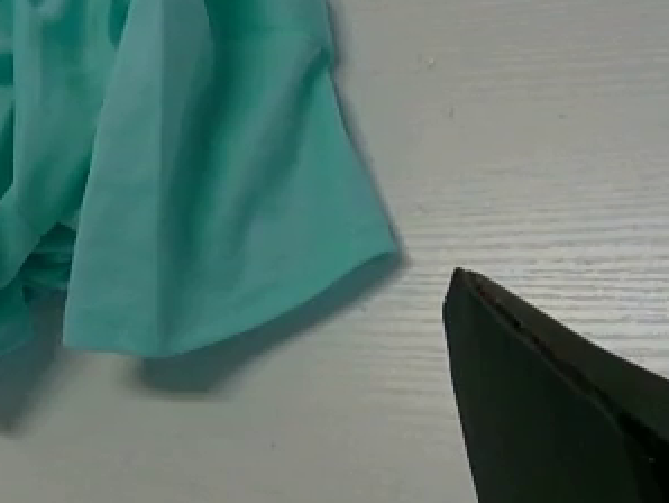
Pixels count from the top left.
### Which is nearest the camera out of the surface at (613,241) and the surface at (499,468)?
surface at (499,468)

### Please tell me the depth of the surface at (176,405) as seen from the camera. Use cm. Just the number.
34.7

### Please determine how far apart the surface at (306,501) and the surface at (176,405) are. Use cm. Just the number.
6.7

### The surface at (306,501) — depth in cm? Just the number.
31.5

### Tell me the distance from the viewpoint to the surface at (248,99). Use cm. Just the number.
33.8

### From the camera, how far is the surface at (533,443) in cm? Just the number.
11.2

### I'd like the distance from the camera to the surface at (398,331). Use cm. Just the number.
31.8

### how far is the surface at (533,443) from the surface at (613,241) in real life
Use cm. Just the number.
19.7

